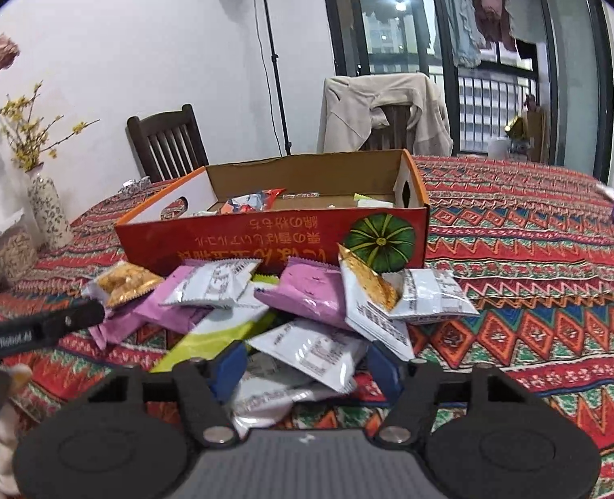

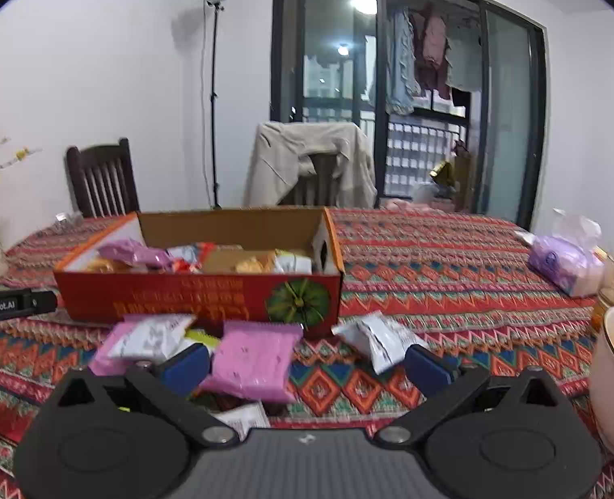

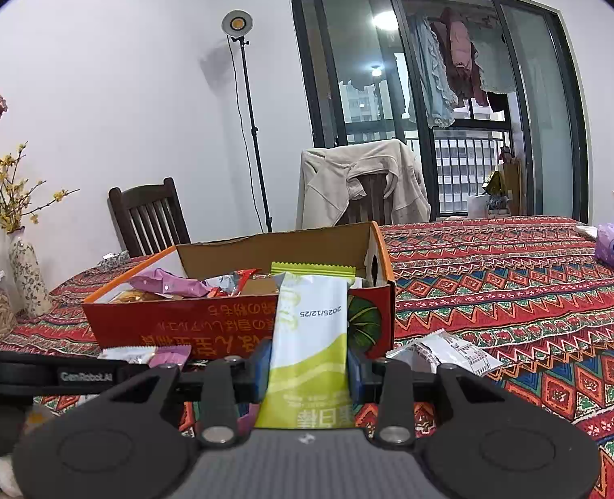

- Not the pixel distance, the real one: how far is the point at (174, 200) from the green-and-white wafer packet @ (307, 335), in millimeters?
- Looks like 1269 mm.
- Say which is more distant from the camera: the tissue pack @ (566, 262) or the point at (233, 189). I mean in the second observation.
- The farther one is the point at (233, 189).
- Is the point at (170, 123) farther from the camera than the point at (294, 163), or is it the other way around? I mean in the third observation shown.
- Probably the point at (294, 163).
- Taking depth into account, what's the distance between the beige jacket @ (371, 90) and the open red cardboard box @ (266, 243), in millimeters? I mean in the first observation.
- Around 1076 mm.
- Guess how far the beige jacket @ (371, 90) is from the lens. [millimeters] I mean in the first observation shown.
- 1078 mm from the camera.
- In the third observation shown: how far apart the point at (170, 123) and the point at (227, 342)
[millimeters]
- About 1400 mm apart.
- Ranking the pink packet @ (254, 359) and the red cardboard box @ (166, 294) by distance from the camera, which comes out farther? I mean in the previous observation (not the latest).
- That's the red cardboard box.
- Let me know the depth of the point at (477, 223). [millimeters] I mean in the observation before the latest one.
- The depth is 710 mm.
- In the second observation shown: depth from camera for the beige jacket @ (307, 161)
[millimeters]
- It's 1243 mm away.
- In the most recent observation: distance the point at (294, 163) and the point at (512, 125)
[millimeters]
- It comes to 3176 mm.
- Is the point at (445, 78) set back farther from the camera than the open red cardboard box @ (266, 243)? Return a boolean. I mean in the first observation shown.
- true
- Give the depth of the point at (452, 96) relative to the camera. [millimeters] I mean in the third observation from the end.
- Roughly 1724 mm from the viewpoint.
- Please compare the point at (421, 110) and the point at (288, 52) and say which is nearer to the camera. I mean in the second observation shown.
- I'd say the point at (288, 52).
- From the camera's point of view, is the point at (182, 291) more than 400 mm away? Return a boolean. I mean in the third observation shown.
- false
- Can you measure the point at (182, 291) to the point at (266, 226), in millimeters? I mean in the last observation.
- It comes to 1597 mm.
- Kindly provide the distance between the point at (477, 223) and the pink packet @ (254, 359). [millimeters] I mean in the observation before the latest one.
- They're about 710 mm apart.
